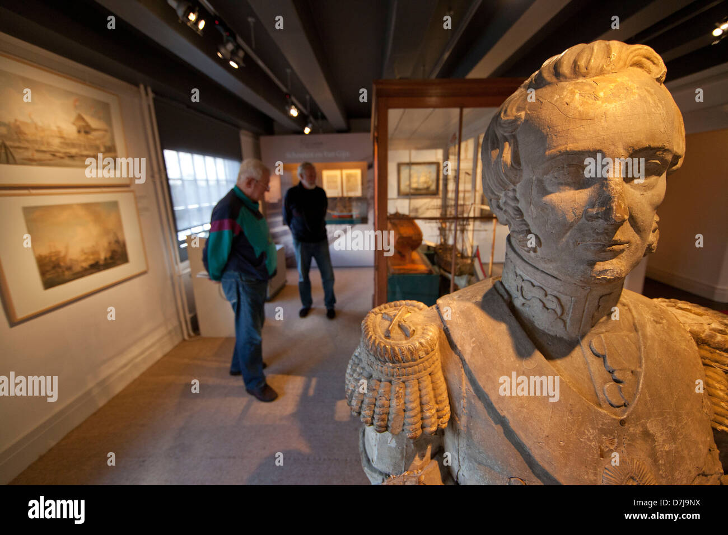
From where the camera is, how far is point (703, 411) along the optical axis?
0.94 meters

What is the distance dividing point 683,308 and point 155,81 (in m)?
4.29

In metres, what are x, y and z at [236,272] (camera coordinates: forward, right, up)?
(2.43, -1.00, -0.04)

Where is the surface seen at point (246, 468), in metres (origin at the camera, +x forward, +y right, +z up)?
(2.08, -0.78, -1.34)

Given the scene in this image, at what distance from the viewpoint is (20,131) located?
6.83 ft

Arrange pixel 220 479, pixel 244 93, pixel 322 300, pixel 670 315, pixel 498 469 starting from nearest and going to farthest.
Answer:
pixel 498 469, pixel 670 315, pixel 220 479, pixel 244 93, pixel 322 300

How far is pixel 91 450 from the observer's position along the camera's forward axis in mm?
2232

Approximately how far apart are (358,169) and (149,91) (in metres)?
3.52

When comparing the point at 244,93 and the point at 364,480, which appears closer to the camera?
the point at 364,480

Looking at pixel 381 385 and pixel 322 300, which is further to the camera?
pixel 322 300

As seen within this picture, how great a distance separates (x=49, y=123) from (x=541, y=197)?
10.7 feet

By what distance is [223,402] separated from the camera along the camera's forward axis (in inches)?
107

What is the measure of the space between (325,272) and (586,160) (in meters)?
3.75

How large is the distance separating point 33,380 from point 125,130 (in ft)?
7.52

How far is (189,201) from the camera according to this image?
4.25 m

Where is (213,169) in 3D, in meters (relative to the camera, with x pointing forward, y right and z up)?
(4.86, -2.36, 1.54)

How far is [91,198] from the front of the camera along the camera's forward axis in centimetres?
265

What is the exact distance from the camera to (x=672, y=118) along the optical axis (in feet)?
2.48

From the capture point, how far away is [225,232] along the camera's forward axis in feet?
7.49

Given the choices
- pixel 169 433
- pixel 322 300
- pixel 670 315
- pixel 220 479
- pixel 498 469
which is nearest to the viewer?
pixel 498 469

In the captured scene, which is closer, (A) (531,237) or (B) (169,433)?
(A) (531,237)

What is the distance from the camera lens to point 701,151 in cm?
264

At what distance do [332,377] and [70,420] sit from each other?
6.77ft
